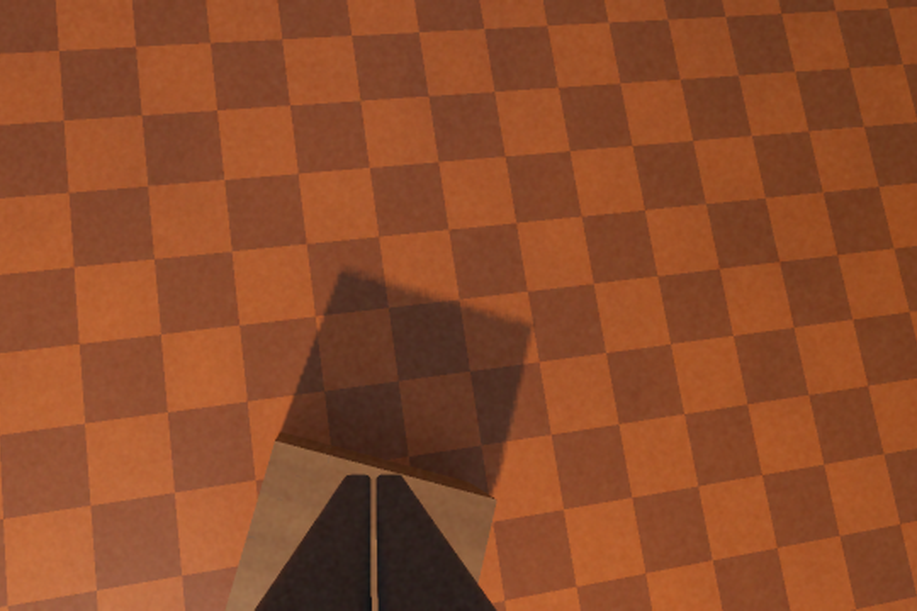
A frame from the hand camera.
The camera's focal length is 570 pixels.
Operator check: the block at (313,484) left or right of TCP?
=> left
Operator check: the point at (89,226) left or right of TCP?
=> left
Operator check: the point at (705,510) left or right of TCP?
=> right
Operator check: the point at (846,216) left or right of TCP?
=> right
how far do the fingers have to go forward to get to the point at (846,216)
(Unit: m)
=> around 0.131 metres
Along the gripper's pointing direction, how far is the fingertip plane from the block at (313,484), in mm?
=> around 51 millimetres
